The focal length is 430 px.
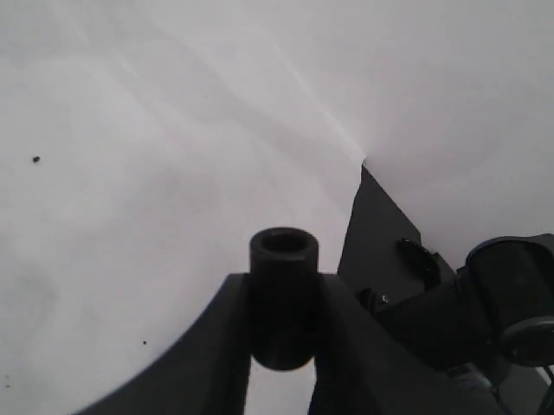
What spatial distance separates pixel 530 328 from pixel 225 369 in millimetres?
334

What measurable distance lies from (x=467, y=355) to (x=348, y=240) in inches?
6.74

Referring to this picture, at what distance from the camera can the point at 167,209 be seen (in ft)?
0.975

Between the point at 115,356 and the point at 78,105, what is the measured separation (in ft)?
0.548

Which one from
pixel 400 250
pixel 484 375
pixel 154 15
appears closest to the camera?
pixel 484 375

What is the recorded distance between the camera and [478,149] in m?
0.629

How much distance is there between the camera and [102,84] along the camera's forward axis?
318 millimetres

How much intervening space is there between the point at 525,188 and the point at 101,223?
1.974 feet

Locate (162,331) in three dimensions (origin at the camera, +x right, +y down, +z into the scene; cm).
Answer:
(-6.5, 8.1, 24.4)

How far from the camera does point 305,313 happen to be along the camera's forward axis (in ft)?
0.342

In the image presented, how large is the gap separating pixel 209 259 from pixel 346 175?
330 mm

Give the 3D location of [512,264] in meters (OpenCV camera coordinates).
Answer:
(0.194, 0.063, 0.357)

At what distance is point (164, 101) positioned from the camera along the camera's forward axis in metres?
0.364

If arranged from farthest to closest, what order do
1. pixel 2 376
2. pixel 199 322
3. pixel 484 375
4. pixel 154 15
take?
pixel 154 15 > pixel 484 375 > pixel 2 376 > pixel 199 322

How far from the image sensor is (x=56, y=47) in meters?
0.303

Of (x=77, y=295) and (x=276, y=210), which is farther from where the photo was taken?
(x=276, y=210)

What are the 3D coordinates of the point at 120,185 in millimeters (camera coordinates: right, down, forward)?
(-102, -2, 278)

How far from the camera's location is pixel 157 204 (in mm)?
294

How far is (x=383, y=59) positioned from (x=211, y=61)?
0.905 ft

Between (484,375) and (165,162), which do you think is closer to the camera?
(165,162)

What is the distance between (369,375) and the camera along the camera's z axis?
0.228 feet

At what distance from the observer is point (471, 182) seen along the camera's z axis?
65.5 cm

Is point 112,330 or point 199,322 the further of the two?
point 112,330
